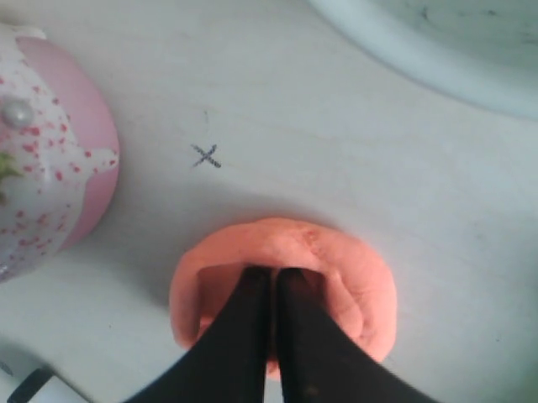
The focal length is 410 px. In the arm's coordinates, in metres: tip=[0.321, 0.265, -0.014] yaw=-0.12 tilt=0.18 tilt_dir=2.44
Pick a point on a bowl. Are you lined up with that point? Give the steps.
Bowl: at (493, 38)
Spot straight below the gripper: (275, 291)
Gap right in the picture ≈ 0.048 m
Gap up in the picture ≈ 0.072 m
Picture right, in the arm's axes = (cos(yaw), sin(yaw)) = (cos(-0.12), sin(-0.12)) = (0.993, -0.120)
Picture up, in the arm's axes = (-sin(yaw), cos(yaw)) = (0.120, 0.993)
Move = gap right * picture right + gap up * picture up = 0.048 * (0.993, -0.120) + 0.072 * (0.120, 0.993) = (0.056, 0.066) m
New position = tip + move = (0.321, 0.265) + (0.056, 0.066) = (0.377, 0.331) m
Length of the move = sqrt(0.056^2 + 0.066^2) = 0.087 m
Lined up (within 0.02 m)? 0.087 >= 0.02, so no
